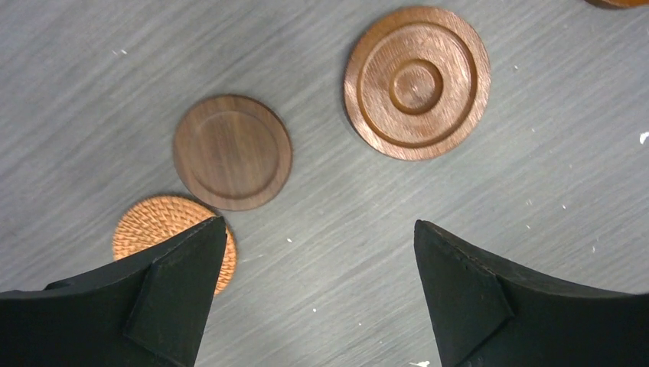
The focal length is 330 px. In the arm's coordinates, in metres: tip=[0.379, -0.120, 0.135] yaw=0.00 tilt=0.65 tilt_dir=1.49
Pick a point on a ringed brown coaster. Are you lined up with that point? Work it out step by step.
Ringed brown coaster: pixel (418, 78)
Going straight down, the gripper lands at: (312, 174)
Offset right in the picture ≈ 0.078 m
Offset up in the picture ≈ 0.073 m
Picture right, in the arm's axes = (cos(yaw), sin(yaw)) = (cos(0.00), sin(0.00)) = (1.000, 0.000)
Picture up, in the arm's axes = (-sin(yaw), cos(yaw)) = (0.000, 1.000)
Move = offset right * picture right + offset up * picture up = 0.078 * (1.000, 0.000) + 0.073 * (0.000, 1.000) = (0.078, 0.073) m
Goal = tip + move = (0.379, -0.120) + (0.078, 0.073) = (0.457, -0.047) m
Length of the move = sqrt(0.078^2 + 0.073^2) = 0.107 m
Lined up (within 0.02 m)? 0.107 >= 0.02, so no
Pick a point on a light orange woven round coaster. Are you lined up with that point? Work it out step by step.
Light orange woven round coaster: pixel (165, 214)
Going straight down, the gripper lands at: (312, 174)
Offset right in the picture ≈ -0.117 m
Offset up in the picture ≈ -0.030 m
Picture right, in the arm's axes = (cos(yaw), sin(yaw)) = (cos(0.00), sin(0.00)) = (1.000, 0.000)
Picture up, in the arm's axes = (-sin(yaw), cos(yaw)) = (0.000, 1.000)
Move = offset right * picture right + offset up * picture up = -0.117 * (1.000, 0.000) + (-0.030) * (0.000, 1.000) = (-0.117, -0.030) m
Goal = tip + move = (0.379, -0.120) + (-0.117, -0.030) = (0.262, -0.150) m
Length of the move = sqrt((-0.117)^2 + (-0.030)^2) = 0.121 m
Lined up (within 0.02 m)? 0.121 >= 0.02, so no
